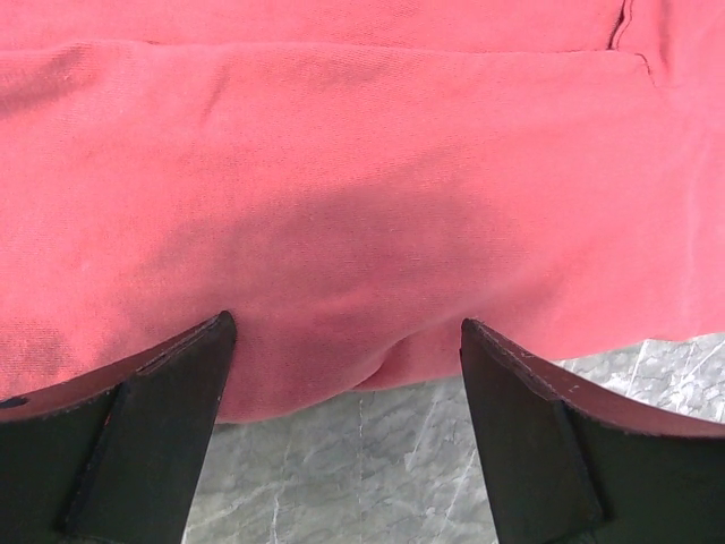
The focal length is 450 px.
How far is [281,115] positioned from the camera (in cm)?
14.9

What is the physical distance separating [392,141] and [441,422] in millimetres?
117

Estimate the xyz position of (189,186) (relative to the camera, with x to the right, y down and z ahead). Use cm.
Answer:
(-5.5, -2.9, 14.3)

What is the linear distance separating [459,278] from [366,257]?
4.1 cm

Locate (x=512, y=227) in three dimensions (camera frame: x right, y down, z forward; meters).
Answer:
(0.063, -0.020, 0.184)

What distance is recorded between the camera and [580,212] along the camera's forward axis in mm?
195

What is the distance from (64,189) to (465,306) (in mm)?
147

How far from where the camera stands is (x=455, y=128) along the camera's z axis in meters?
0.171

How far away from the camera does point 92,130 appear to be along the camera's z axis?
132 millimetres

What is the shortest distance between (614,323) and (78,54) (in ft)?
0.777

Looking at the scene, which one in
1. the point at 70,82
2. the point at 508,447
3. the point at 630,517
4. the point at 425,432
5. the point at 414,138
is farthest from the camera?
the point at 425,432

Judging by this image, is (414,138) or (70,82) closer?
(70,82)

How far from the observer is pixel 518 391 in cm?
9.4

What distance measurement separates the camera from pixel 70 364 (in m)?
0.139

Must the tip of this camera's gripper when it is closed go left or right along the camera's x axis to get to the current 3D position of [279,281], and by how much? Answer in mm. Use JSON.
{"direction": "left", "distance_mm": 23}

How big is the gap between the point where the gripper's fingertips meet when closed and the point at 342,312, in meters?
0.017

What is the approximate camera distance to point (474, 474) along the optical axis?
19.7 cm

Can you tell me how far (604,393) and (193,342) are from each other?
0.098 m

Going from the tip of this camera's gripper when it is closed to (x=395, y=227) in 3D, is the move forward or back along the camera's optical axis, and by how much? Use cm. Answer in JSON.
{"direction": "forward", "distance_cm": 1.9}

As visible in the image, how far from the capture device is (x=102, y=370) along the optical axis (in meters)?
0.096

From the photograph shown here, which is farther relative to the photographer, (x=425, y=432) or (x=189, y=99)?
(x=425, y=432)

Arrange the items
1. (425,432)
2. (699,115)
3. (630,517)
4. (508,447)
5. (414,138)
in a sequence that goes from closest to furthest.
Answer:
1. (630,517)
2. (508,447)
3. (414,138)
4. (425,432)
5. (699,115)

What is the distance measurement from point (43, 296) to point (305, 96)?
0.343 ft

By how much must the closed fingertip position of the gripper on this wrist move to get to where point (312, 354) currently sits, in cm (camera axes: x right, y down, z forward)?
(-1.2, 1.2, 1.4)

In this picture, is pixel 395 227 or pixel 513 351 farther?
pixel 395 227

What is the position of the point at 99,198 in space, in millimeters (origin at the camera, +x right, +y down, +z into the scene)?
(-81, -23, 135)

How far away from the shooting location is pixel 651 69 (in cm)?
19.8
